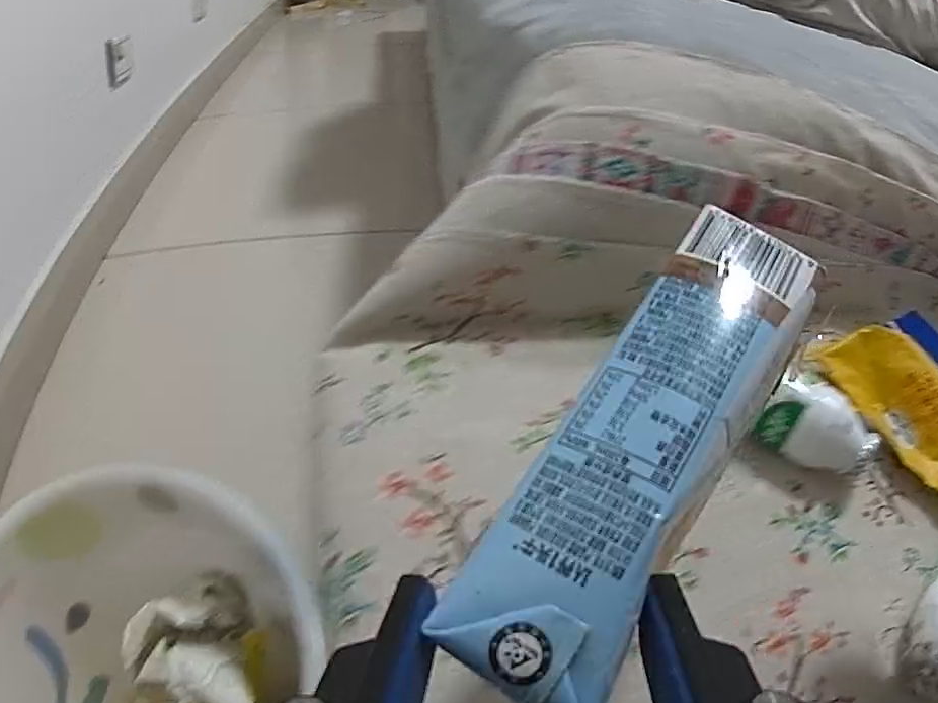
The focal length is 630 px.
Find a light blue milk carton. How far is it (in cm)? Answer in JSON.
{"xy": [643, 450], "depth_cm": 11.3}
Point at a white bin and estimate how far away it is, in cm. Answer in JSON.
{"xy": [105, 652], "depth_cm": 28.9}
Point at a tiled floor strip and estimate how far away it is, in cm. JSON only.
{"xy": [187, 207], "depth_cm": 91.8}
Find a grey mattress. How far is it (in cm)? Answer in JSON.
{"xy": [765, 65], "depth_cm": 30.0}
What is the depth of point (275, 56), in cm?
152.8
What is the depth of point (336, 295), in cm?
80.5
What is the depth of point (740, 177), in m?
0.280
